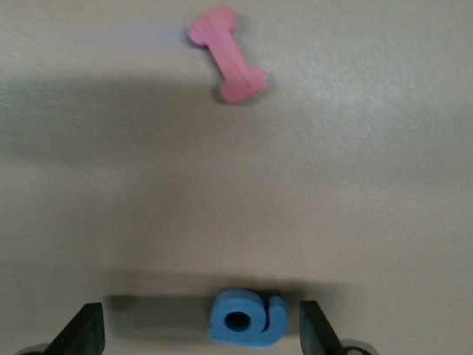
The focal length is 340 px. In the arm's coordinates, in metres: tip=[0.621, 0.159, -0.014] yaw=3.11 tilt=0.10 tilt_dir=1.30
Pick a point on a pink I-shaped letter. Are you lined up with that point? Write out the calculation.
Pink I-shaped letter: pixel (227, 54)
Where the gripper would land: (202, 307)
Error right in the image ≈ 0.012 m
Error up in the image ≈ 0.113 m
Image right, in the arm's axes = (cos(yaw), sin(yaw)) = (cos(3.11), sin(3.11)) = (-1.000, 0.032)
Image up, in the arm's axes = (-sin(yaw), cos(yaw)) = (-0.032, -1.000)
Move = error right · image right + error up · image up = 0.012 · (-1.000, 0.032) + 0.113 · (-0.032, -1.000) = (-0.016, -0.113) m
New position = tip + move = (0.621, 0.159) + (-0.016, -0.113) = (0.605, 0.046) m
Distance to move = √((-0.016)² + (-0.113)²) = 0.114 m
Lined up (within 0.02 m)? 0.114 ≥ 0.02, so no
